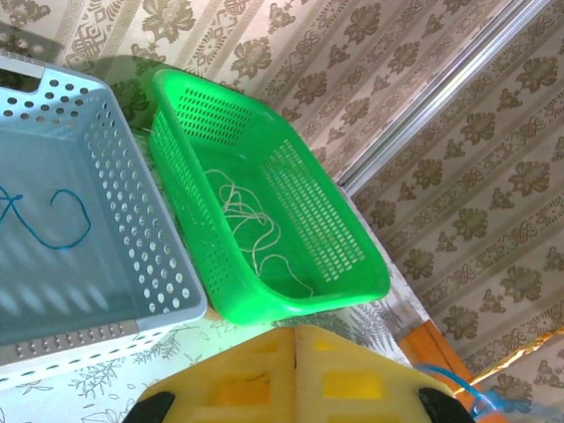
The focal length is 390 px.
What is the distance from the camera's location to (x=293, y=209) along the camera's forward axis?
0.623 meters

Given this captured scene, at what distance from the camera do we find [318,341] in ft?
0.272

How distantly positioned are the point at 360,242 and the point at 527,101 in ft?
1.510

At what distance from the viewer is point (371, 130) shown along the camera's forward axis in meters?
0.863

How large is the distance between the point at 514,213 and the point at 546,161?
0.106 meters

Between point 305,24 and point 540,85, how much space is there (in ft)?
1.523

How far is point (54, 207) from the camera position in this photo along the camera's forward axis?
1.244 ft

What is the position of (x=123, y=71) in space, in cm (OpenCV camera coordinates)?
(-21.0, -18.5, 51.4)

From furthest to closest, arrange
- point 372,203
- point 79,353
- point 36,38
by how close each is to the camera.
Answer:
point 372,203 → point 36,38 → point 79,353

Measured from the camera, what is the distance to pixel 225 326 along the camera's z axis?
41.9cm

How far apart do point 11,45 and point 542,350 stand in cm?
89.6

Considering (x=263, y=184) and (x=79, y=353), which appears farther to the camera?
(x=263, y=184)

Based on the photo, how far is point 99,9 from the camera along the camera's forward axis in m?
0.445

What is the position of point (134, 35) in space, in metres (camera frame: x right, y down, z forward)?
(-0.185, -0.220, 0.484)

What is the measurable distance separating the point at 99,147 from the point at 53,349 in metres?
0.263

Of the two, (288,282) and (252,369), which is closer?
(252,369)

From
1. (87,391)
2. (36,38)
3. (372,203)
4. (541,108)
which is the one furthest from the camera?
(372,203)

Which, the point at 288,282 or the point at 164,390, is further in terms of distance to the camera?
the point at 288,282

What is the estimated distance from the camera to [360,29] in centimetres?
62.8

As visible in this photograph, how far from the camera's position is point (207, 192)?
15.28 inches

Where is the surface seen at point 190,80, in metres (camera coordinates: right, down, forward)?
(-0.128, -0.183, 0.543)

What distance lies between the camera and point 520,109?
72.3 centimetres

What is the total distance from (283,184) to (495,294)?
45.4 centimetres
